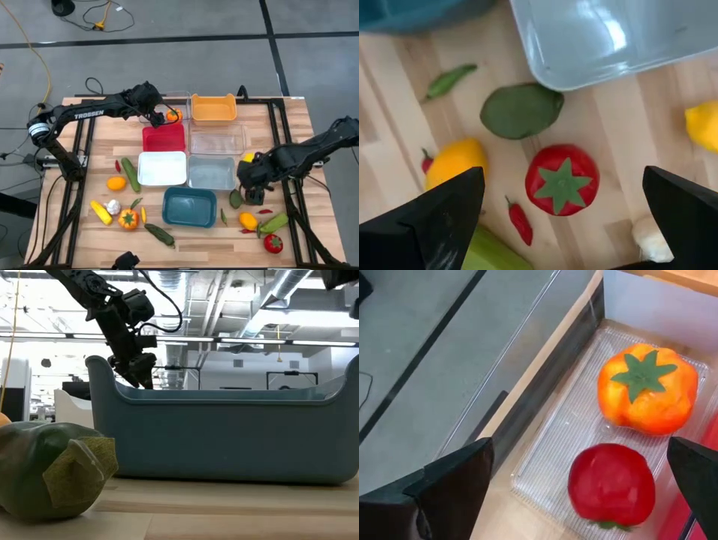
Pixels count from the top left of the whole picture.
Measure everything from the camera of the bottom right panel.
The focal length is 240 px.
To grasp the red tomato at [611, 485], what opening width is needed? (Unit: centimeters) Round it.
Just about 6 cm.
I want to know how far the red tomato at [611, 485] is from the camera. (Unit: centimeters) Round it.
I'd say 17 cm.
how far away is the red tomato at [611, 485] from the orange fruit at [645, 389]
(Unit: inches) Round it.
Close to 3 in.
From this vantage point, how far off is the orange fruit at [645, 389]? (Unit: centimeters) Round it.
Around 18 cm.
